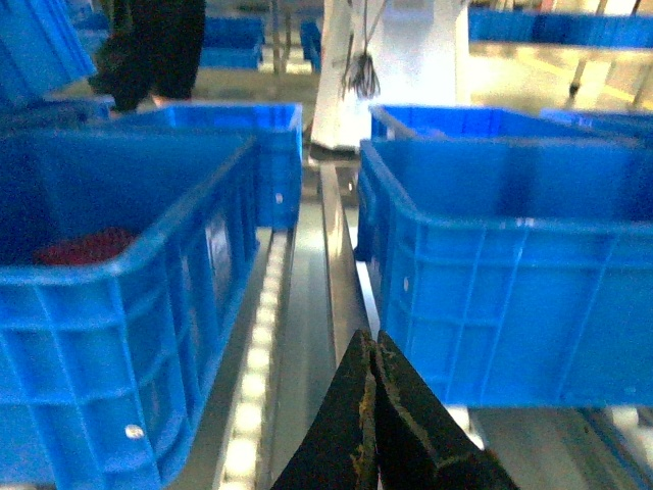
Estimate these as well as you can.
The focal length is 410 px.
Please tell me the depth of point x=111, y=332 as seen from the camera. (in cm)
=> 20.9 centimeters
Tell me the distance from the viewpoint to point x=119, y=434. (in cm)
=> 23.7 centimeters
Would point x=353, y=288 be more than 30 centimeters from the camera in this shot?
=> yes
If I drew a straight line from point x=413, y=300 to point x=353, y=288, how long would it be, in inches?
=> 9.1 inches
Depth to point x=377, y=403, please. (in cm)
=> 7.5 centimeters
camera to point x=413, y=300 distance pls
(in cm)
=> 28.8 centimeters
